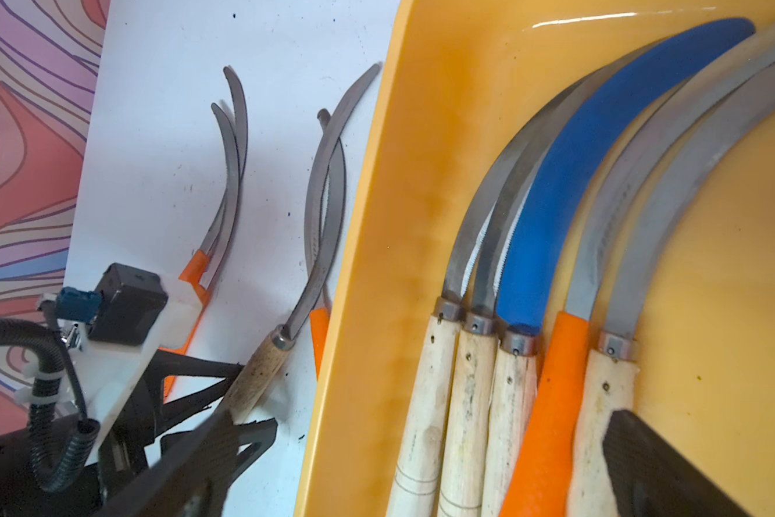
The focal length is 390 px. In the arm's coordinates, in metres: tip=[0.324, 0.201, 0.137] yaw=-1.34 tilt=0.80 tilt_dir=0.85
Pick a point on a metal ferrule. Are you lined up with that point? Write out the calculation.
Metal ferrule: at (518, 344)
Where the gripper would land if lowered straight down: (542, 361)
Error right in the picture ≈ -0.011 m
Error up in the picture ≈ 0.008 m
Picture right, in the arm's axes = (cos(yaw), sin(yaw)) = (cos(-1.34), sin(-1.34)) = (0.229, -0.973)
Picture up, in the arm's axes = (-sin(yaw), cos(yaw)) = (0.973, 0.229)
Move = error right * picture right + error up * picture up = -0.011 * (0.229, -0.973) + 0.008 * (0.973, 0.229) = (0.005, 0.013) m
Goal = tip + move = (0.324, 0.201) + (0.005, 0.013) = (0.329, 0.214) m
Distance to move = sqrt(0.005^2 + 0.013^2) = 0.014 m
Lined up (within 0.02 m)? 0.014 < 0.02, so yes
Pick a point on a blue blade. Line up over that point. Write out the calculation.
Blue blade: at (688, 50)
Where the gripper would land if lowered straight down: (542, 361)
Error right in the picture ≈ 0.069 m
Error up in the picture ≈ 0.131 m
Picture right, in the arm's axes = (cos(yaw), sin(yaw)) = (cos(-1.34), sin(-1.34)) = (0.229, -0.973)
Picture up, in the arm's axes = (-sin(yaw), cos(yaw)) = (0.973, 0.229)
Move = error right * picture right + error up * picture up = 0.069 * (0.229, -0.973) + 0.131 * (0.973, 0.229) = (0.143, -0.037) m
Goal = tip + move = (0.324, 0.201) + (0.143, -0.037) = (0.467, 0.164) m
Distance to move = sqrt(0.143^2 + (-0.037)^2) = 0.148 m
Lined up before moving (within 0.02 m)? 0.148 >= 0.02, so no
